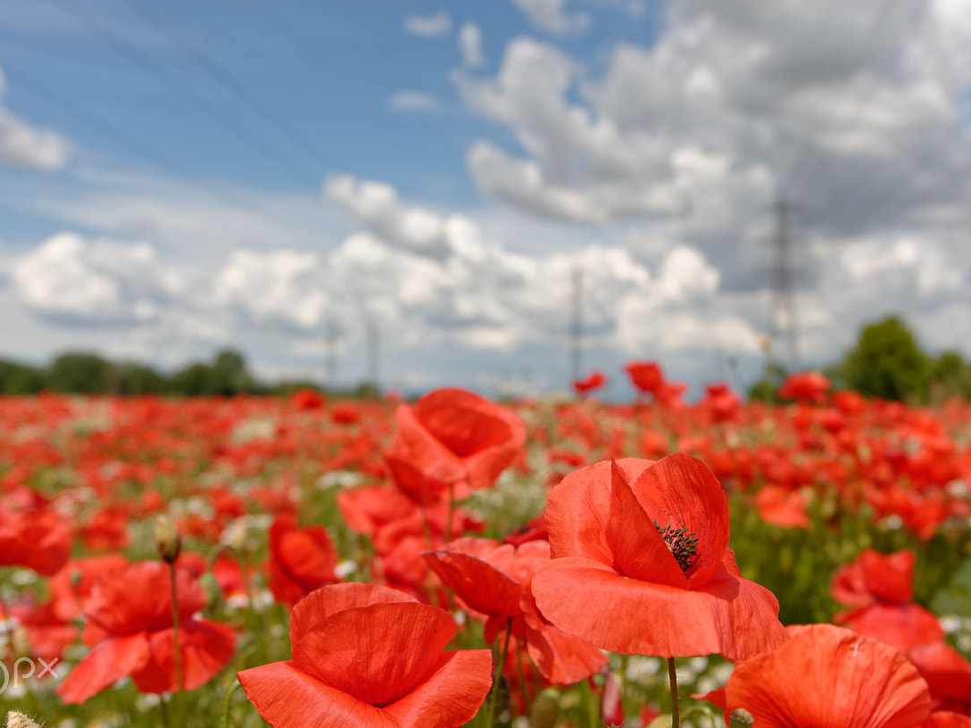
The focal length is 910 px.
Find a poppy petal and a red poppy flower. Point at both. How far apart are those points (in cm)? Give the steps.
Poppy petal: pixel (657, 612), depth ≈ 25.7 cm
Red poppy flower: pixel (369, 678), depth ≈ 26.1 cm
Offset in the image plane ≈ 8.4 cm
Depth offset = 26.1 − 25.7 = 0.4 cm
Straight-line distance = √(offset in the image plane² + depth offset²) = √(8.4² + 0.4²) = 8.4 cm
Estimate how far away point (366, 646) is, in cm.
26.0
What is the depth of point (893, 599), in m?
0.304
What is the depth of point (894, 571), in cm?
30.3
